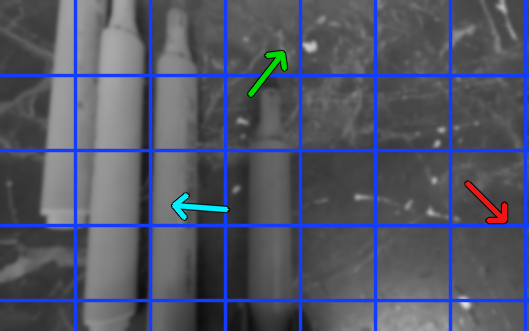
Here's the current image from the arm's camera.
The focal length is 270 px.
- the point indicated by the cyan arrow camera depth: 0.09 m.
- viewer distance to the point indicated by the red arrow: 0.11 m.
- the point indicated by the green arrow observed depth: 0.11 m.
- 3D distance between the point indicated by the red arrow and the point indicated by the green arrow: 0.11 m.
